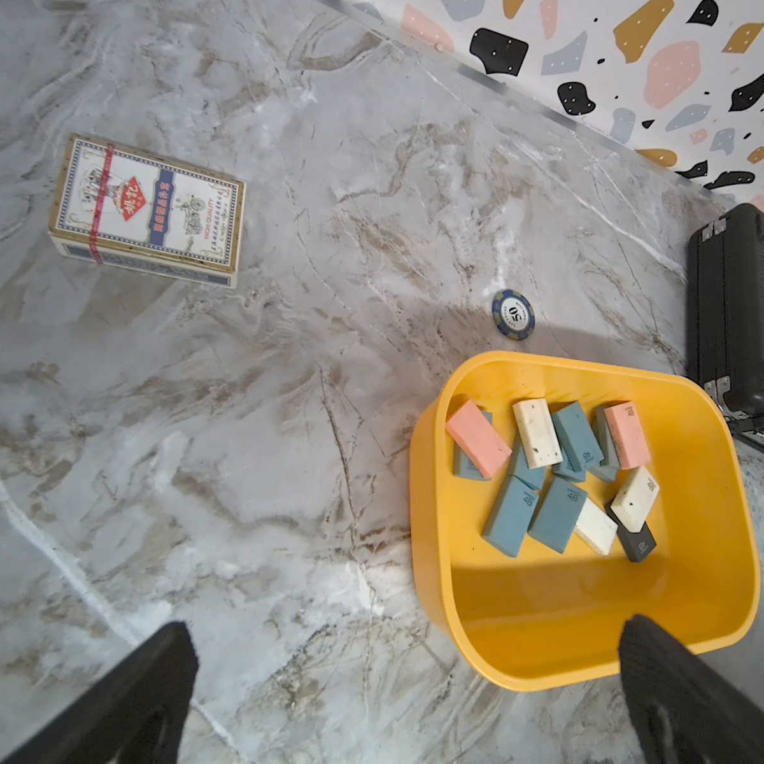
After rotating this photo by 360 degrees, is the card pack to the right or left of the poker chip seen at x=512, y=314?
left

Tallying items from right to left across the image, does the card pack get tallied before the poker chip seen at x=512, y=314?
no

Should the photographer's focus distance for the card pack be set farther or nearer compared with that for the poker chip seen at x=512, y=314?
nearer

